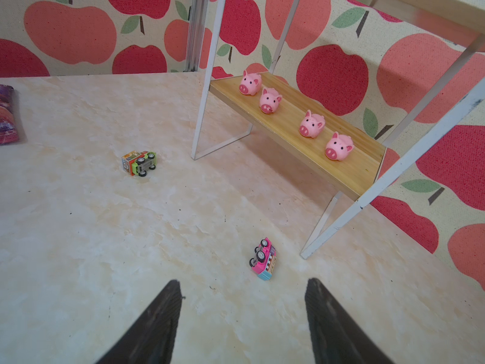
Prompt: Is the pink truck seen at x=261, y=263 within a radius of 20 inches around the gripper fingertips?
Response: Yes.

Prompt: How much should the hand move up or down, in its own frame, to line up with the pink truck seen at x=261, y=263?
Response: 6.2 inches down.

